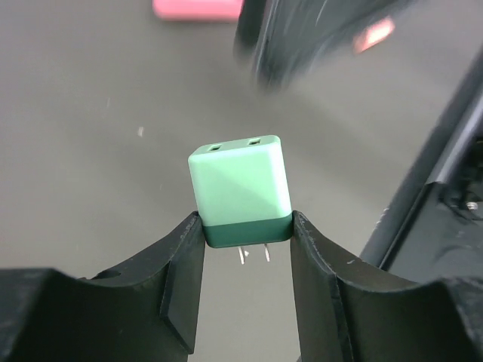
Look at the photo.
Question: How wide is the mint-green two-prong plug located at (238, 177) where the fingers would close on it, in inches?
Answer: 1.6 inches

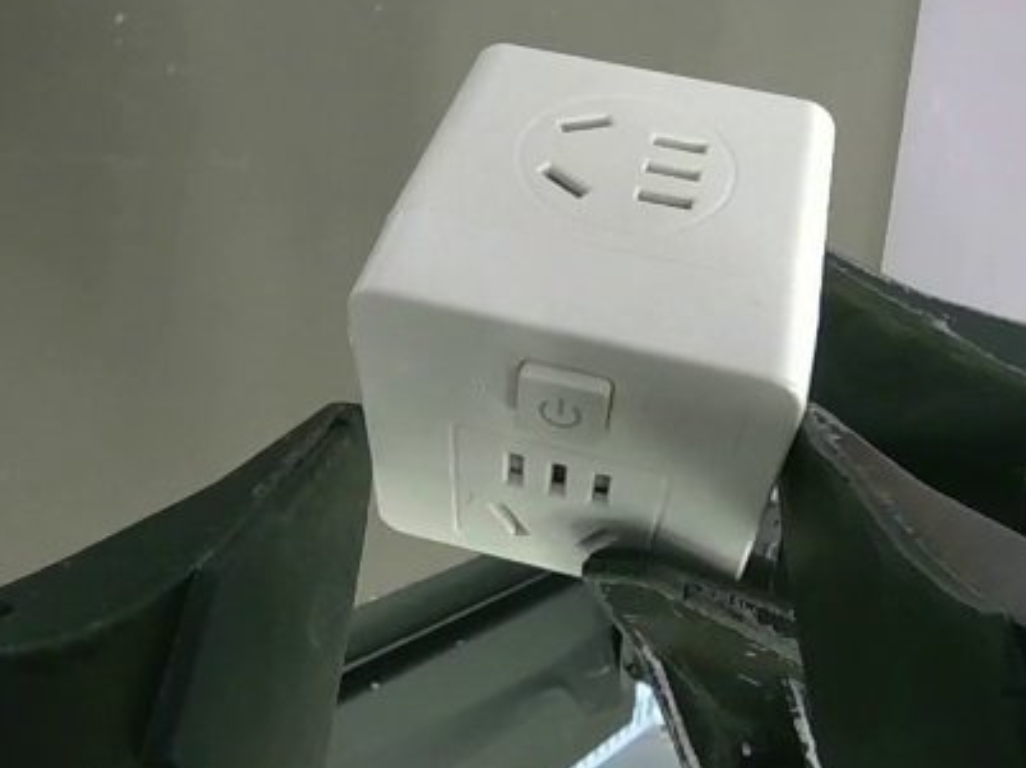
Question: How wide is the white cube socket located at (583, 307) where the fingers would close on it, in inches?
Answer: 2.2 inches

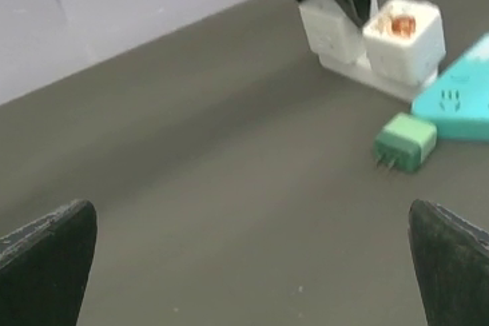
Question: How wide is the cube located at (404, 36) where the fingers would close on it, in inches?
Answer: 3.3 inches

